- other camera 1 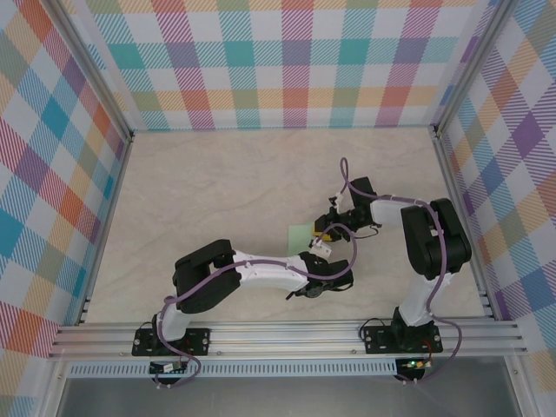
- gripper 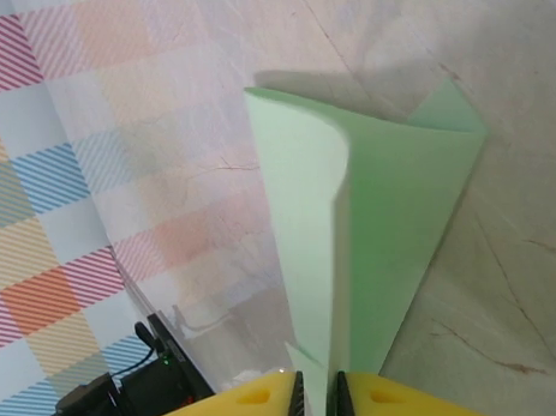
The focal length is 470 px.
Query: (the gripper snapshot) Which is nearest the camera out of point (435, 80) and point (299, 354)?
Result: point (435, 80)
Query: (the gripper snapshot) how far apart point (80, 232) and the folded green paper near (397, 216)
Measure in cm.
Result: 73
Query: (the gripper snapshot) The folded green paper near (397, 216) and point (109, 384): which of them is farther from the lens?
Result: point (109, 384)
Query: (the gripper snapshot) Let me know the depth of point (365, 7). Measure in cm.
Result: 9
